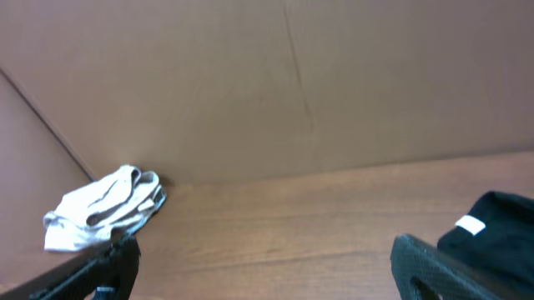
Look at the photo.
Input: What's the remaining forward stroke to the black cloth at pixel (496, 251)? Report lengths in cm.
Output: Approx. 20.5 centimetres.
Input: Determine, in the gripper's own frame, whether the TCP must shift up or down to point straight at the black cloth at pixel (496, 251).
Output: Down.
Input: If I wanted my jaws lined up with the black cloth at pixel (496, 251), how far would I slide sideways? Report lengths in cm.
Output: 31.4 centimetres to the right.
